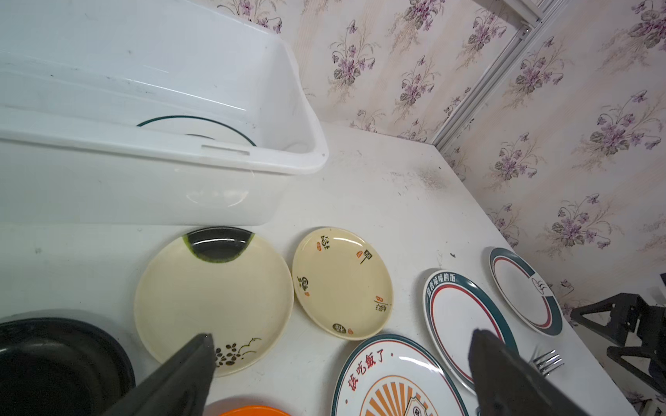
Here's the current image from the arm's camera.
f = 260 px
Question: From the camera's viewpoint, is the spot at (284, 45) closer in than the black plate located at (42, 371)?
Answer: nope

Question: Has the white plastic bin located at (115, 184) got more than 20 cm of space between it and the camera?
Answer: yep

Question: What margin of depth does the spot at (400, 240) have over the spot at (71, 216) (centimetres)? Roughly is fine. Digits only.
Answer: 22

Question: I need the depth offset of the spot at (372, 89) relative to the spot at (136, 235), please. Use centimetres. Roughly is fine. Digits only.
Answer: 37

Question: Checking: how far is the black plate located at (42, 371) from the white plastic bin located at (115, 184) (centimetres)? Roughly is fine. Digits only.
Answer: 14

